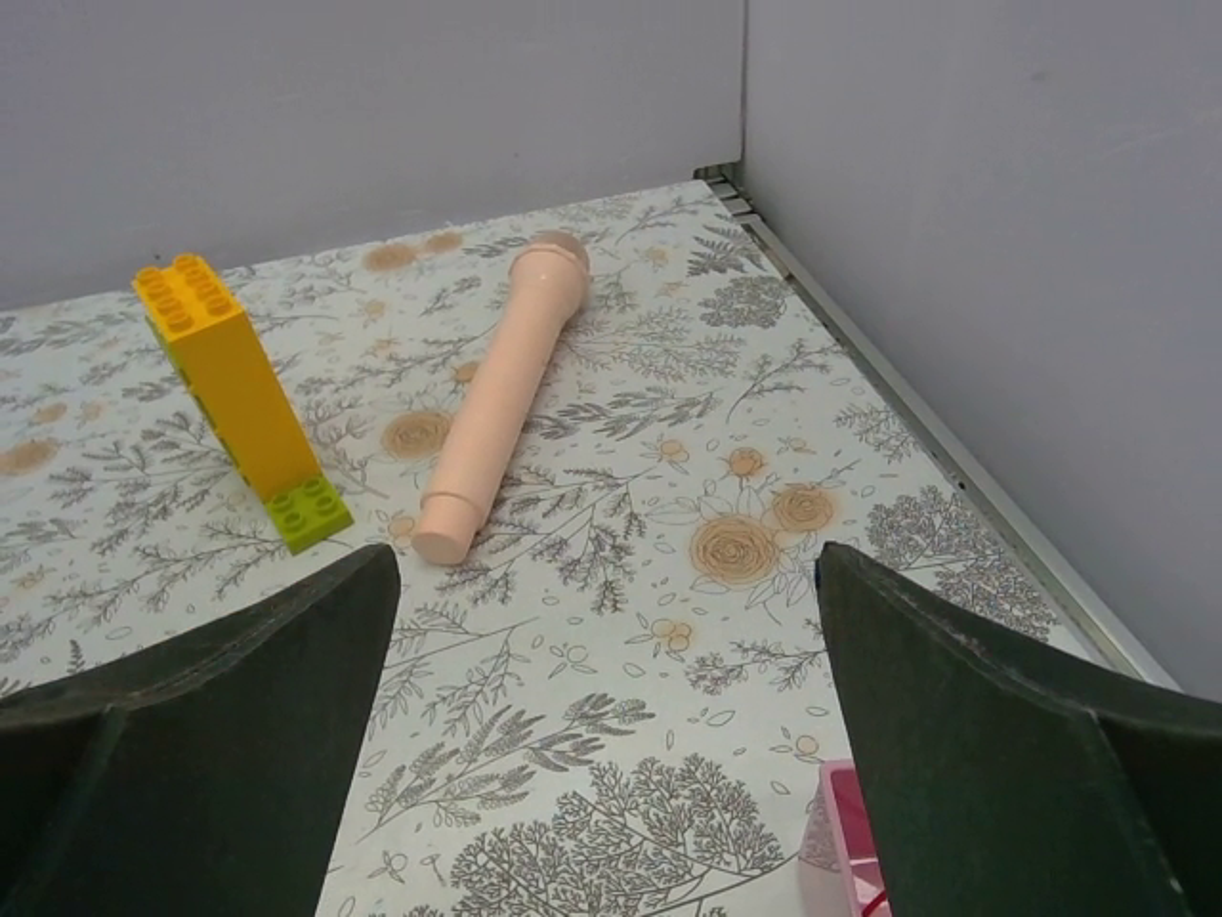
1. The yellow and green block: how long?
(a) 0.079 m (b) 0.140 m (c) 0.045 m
(b) 0.140 m
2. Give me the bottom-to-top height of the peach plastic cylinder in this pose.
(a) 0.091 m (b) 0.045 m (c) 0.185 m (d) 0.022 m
(b) 0.045 m
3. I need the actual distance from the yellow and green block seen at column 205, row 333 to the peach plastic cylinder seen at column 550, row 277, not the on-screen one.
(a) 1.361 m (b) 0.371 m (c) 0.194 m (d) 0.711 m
(c) 0.194 m
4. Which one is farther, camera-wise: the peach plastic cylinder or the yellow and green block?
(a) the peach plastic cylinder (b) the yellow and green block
(a) the peach plastic cylinder
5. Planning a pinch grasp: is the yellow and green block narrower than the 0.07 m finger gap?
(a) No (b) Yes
(b) Yes
